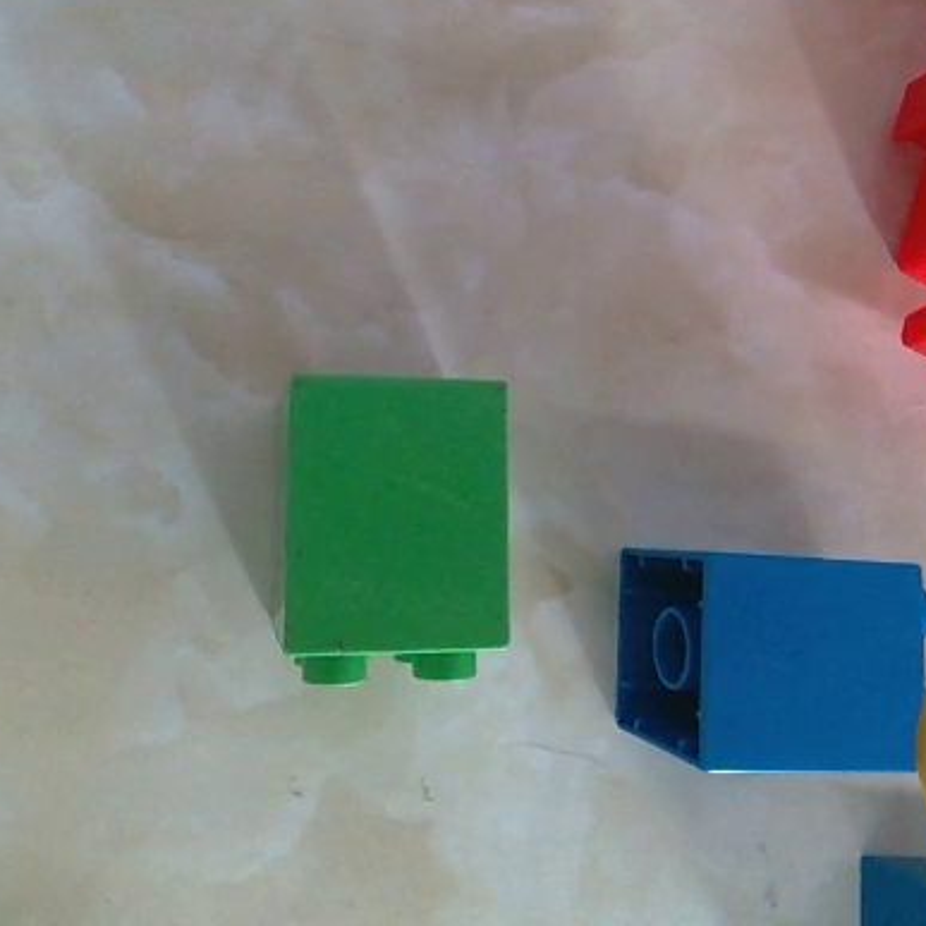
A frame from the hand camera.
1. A person faces the camera. To push the green lego at pixel x=396, y=515 toward the blue lego at pixel x=771, y=661, which way should they slide it, their left or right?
left
2. Would a hand coming straight in from the left edge of the frame pass the green lego at pixel x=396, y=515's horizontal position before reaching the blue lego at pixel x=771, y=661's?
yes
